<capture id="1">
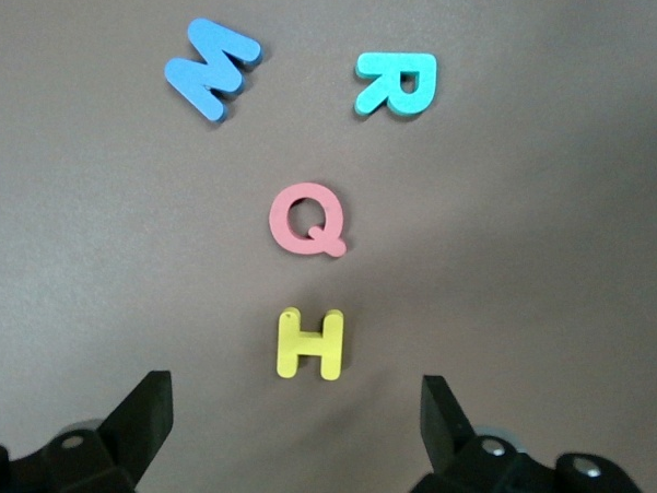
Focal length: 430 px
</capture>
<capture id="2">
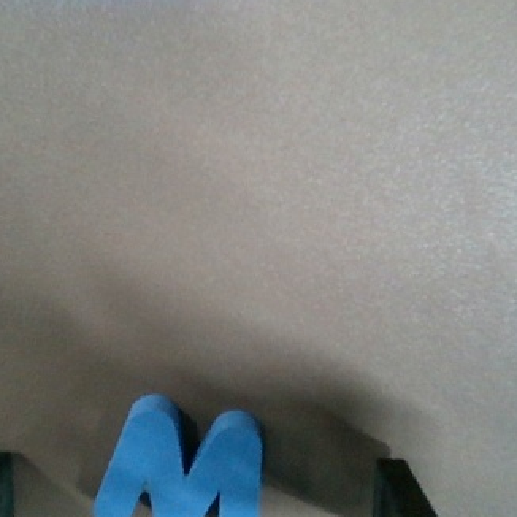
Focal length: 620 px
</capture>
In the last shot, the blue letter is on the left.
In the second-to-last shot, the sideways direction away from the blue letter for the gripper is right.
